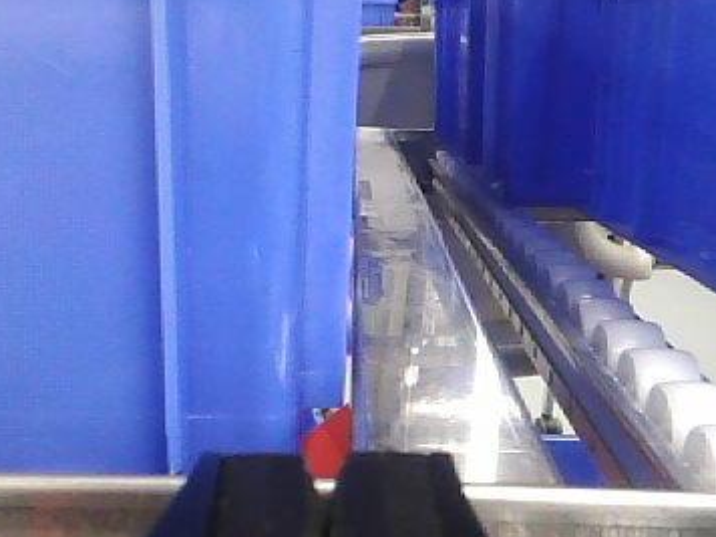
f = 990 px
**Question:** Is the point at 101,196 nearer than 15 centimeters to the camera or not?
**Answer:** Nope.

**Question:** How far from the camera would you say the point at 173,419 is?
**Answer:** 22 centimeters.

**Question:** Quick one: depth of the point at 234,19?
**Answer:** 20 centimeters.

**Question:** Distance from camera to the point at 33,218: does it exceed 51 centimeters?
**Answer:** Nope.

**Question:** Guess how far the point at 9,218 is from the lens.
**Answer:** 21 centimeters.

